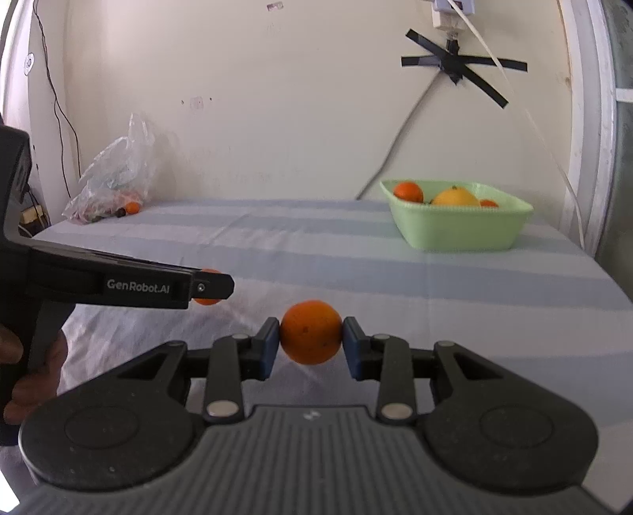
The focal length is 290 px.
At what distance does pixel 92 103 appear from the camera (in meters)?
0.595

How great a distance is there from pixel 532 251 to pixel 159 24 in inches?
32.83

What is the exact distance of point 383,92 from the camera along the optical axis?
17.19 inches

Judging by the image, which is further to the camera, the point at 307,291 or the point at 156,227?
the point at 156,227

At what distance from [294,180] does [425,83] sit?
12.03 inches

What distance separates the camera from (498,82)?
0.364 meters

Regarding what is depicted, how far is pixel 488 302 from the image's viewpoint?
0.678 ft

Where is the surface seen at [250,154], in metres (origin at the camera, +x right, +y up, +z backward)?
(-0.120, 0.199, -0.556)

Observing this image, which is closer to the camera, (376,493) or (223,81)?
(376,493)

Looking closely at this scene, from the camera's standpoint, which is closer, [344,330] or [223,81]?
[344,330]

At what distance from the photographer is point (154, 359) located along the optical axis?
7.3cm

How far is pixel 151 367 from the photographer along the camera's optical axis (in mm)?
70

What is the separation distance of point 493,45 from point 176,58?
2.077 ft

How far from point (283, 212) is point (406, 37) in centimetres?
37.4

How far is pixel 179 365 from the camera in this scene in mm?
73

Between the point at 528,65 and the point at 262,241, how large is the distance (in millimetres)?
542

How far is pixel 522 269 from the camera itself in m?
0.246

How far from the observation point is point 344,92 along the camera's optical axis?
1.495ft

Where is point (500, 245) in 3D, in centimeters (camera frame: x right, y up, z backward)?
(21.4, 1.0, -28.2)

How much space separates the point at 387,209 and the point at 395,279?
0.759 ft

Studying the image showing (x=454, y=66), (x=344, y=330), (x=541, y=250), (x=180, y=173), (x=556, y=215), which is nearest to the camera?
(x=344, y=330)

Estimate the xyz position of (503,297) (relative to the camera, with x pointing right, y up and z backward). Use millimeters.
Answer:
(163, -36, -208)

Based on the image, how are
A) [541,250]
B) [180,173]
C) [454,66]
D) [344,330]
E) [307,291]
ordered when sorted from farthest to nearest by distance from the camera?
[180,173], [454,66], [541,250], [307,291], [344,330]
